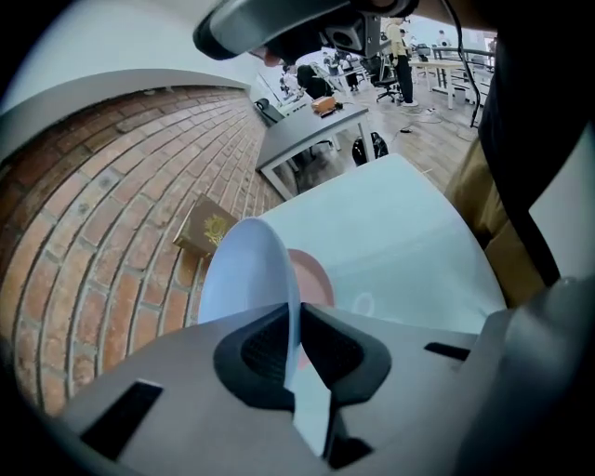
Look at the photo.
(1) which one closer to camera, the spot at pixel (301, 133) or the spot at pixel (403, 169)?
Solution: The spot at pixel (403, 169).
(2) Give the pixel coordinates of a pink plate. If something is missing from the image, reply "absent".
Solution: (314, 274)
